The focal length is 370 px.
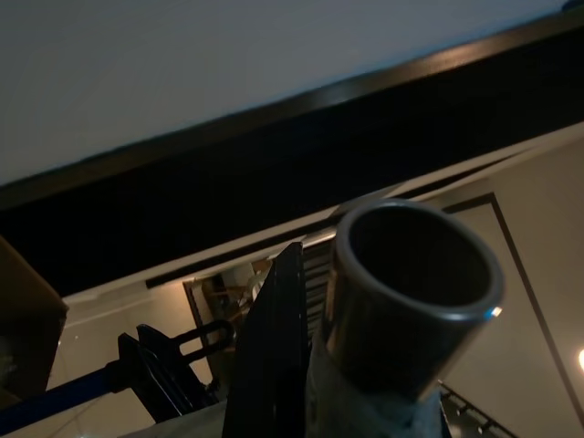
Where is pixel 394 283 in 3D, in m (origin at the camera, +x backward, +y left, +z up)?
(-0.075, -0.021, -0.013)

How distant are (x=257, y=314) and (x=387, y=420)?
0.031m

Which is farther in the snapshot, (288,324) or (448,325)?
(288,324)

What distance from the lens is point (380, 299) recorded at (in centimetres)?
5.2

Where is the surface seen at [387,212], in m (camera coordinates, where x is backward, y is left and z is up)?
(-0.068, -0.018, 0.001)

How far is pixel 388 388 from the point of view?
0.198ft

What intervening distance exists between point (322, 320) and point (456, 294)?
0.082ft

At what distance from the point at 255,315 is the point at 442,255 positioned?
3.9cm

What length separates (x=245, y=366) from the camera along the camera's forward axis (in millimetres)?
68

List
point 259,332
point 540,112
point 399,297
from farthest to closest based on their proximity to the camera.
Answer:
point 540,112
point 259,332
point 399,297

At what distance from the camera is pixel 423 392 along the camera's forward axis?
63 mm

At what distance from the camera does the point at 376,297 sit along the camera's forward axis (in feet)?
0.170

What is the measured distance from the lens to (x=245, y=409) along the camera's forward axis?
66mm

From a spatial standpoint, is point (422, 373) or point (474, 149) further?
point (474, 149)

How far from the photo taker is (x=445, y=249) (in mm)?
67

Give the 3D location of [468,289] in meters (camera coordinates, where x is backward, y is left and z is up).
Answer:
(-0.063, -0.031, -0.012)

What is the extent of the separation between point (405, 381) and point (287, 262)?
0.129ft

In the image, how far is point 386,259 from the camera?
7.3cm

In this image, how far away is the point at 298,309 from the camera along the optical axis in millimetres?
75

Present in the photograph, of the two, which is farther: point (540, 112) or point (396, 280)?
point (540, 112)

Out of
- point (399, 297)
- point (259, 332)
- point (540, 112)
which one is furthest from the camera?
point (540, 112)
